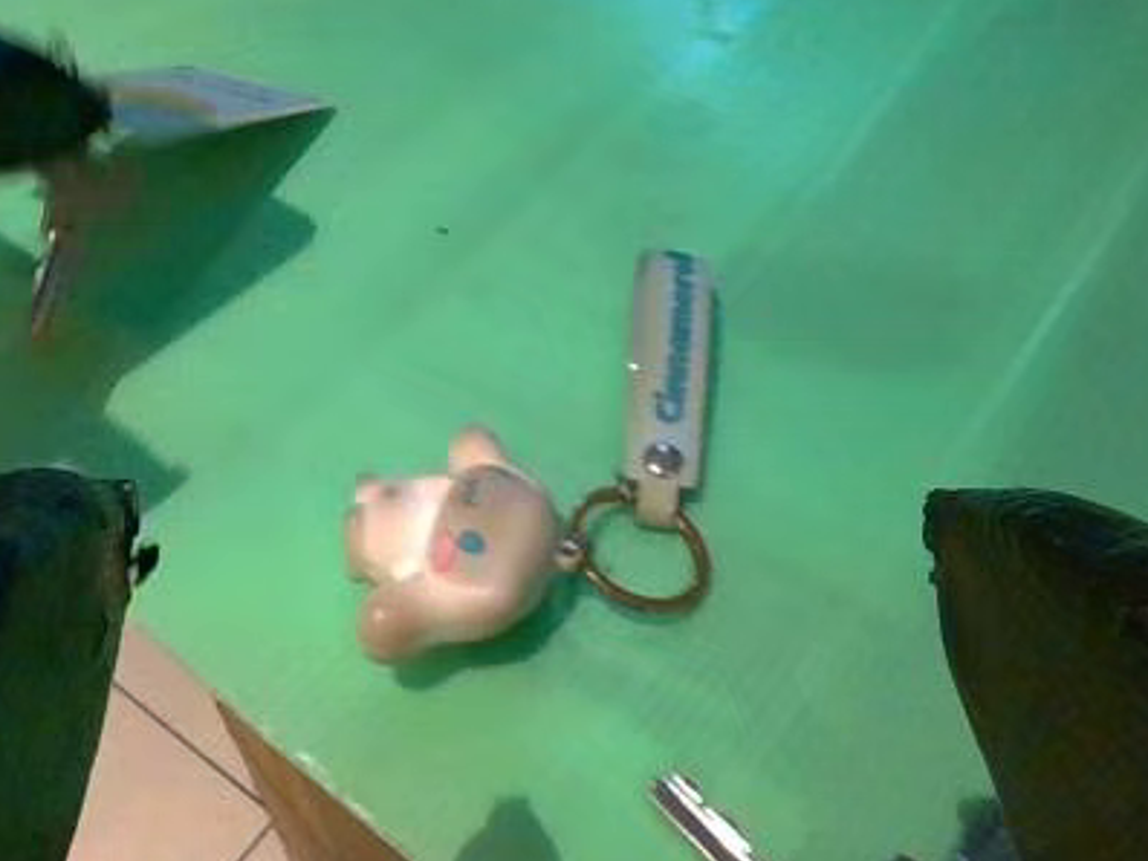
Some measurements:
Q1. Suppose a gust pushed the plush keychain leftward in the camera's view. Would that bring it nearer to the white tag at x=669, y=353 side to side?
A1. no

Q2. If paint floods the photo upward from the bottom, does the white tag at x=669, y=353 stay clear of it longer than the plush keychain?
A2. yes

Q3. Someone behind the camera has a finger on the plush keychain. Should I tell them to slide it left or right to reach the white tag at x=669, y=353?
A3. right

